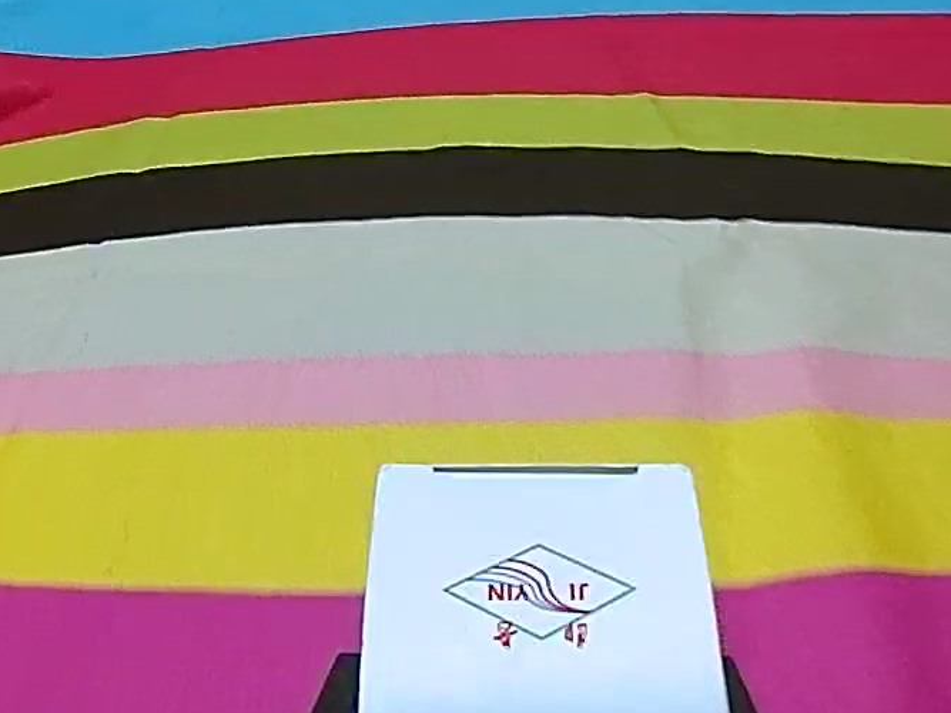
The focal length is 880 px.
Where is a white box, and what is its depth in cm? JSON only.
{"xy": [541, 628], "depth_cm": 9.6}
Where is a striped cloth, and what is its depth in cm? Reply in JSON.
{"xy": [2, 221], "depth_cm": 26.9}
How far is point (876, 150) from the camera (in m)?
0.29
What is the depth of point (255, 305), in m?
0.23
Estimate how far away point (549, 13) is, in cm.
35.5
